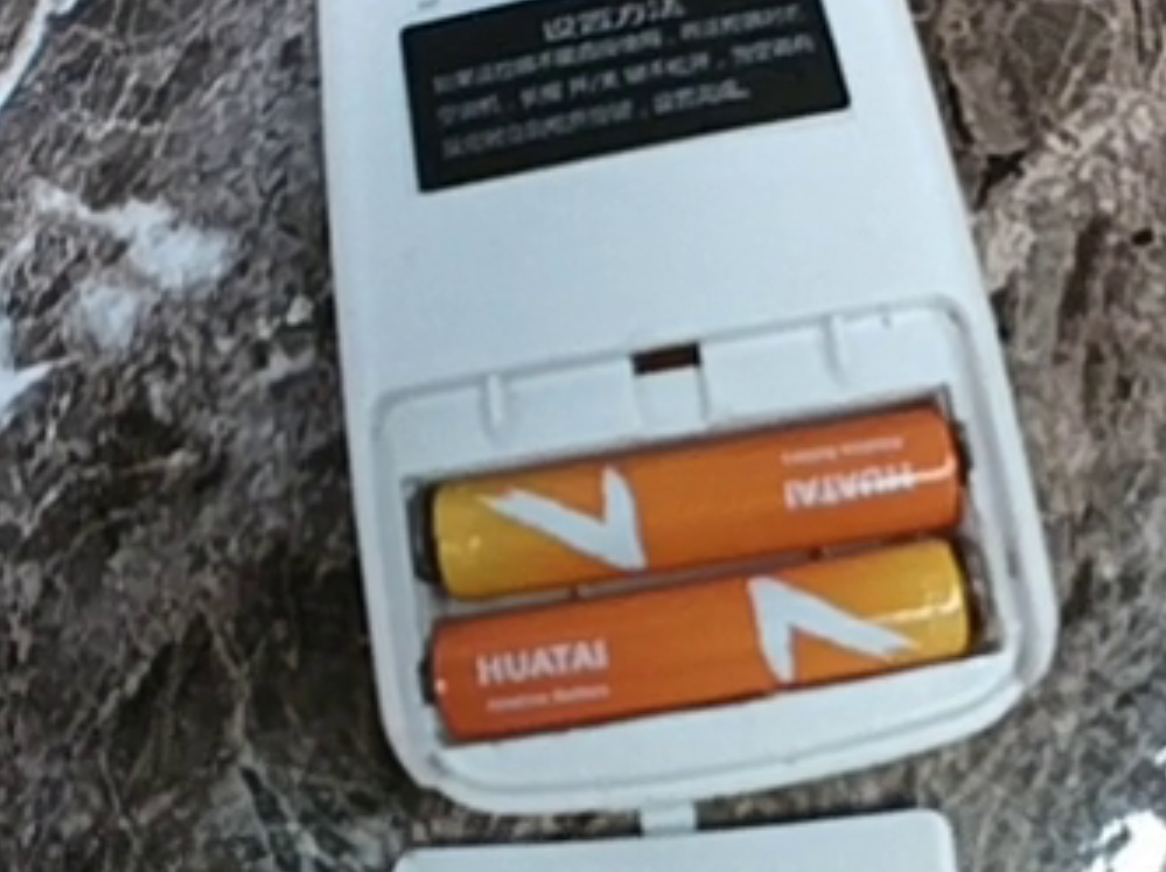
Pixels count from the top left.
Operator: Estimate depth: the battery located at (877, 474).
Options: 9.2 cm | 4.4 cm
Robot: 9.2 cm
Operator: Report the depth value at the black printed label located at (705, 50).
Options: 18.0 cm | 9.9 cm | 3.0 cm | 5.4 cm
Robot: 9.9 cm
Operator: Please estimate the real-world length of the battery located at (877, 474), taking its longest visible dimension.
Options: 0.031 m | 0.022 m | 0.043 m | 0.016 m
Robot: 0.043 m
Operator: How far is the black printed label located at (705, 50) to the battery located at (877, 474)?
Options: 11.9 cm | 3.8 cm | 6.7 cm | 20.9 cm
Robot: 3.8 cm
